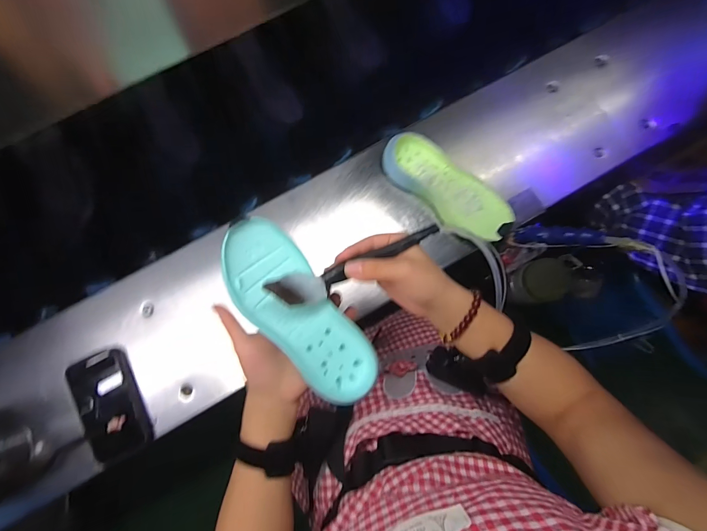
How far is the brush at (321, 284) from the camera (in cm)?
32.4
